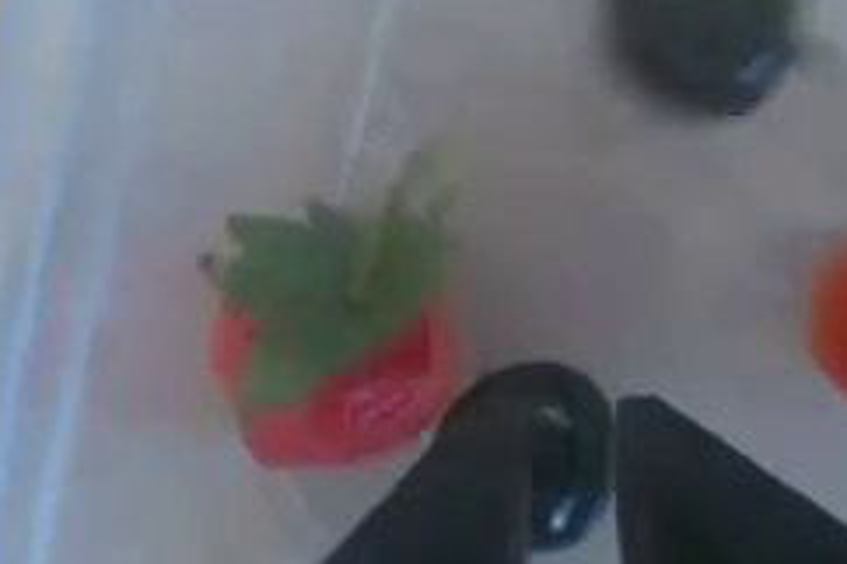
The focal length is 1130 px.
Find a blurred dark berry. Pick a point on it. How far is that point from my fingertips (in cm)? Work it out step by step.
Where the fingertips would meet: pixel (581, 459), depth ≈ 10.9 cm
Blurred dark berry: pixel (705, 15), depth ≈ 16.1 cm
Forward = object depth − fingertip depth = 16.1 − 10.9 = 5.2 cm
Right of the fingertips ≈ 2.3 cm
Down from the fingertips ≈ -5.4 cm
Total distance = √(forward² + right² + down²) = √(5.2² + 2.3² + (-5.4)²) = 7.8 cm
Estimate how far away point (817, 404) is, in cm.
17.1
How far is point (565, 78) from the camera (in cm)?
16.7
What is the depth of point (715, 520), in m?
0.078
